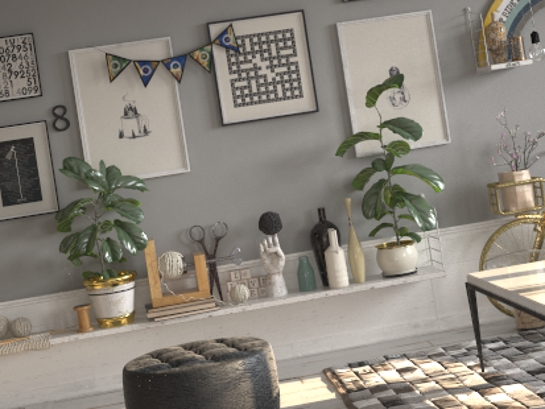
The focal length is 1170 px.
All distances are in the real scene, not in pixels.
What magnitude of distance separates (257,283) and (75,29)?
1.79 m

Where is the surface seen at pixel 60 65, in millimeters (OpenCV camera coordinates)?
(-1214, -797, 6660)

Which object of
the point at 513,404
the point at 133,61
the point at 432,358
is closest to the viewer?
the point at 513,404

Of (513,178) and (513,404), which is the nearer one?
(513,404)

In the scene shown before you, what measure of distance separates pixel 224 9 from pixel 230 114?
2.00 feet

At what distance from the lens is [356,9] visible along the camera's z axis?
22.5ft

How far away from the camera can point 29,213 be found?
21.9 feet

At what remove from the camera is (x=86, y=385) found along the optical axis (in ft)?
22.2

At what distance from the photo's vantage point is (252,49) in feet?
22.2

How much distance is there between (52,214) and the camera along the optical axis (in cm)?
670

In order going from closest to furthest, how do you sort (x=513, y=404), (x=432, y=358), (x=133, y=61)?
1. (x=513, y=404)
2. (x=432, y=358)
3. (x=133, y=61)

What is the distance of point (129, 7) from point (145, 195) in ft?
3.58

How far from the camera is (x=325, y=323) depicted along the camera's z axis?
22.7 feet

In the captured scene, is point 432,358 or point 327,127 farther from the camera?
point 327,127

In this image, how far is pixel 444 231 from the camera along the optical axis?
22.8ft

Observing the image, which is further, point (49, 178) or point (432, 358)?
point (49, 178)

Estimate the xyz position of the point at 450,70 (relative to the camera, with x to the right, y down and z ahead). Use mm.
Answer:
(1067, -802, 6932)

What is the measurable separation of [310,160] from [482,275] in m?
1.61

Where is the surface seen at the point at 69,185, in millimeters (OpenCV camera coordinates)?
(-1160, -113, 6709)

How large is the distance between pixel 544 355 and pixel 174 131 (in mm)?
2408

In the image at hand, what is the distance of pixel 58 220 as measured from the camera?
6.41 meters

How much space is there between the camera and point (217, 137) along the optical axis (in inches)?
267

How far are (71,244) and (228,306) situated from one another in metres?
0.94
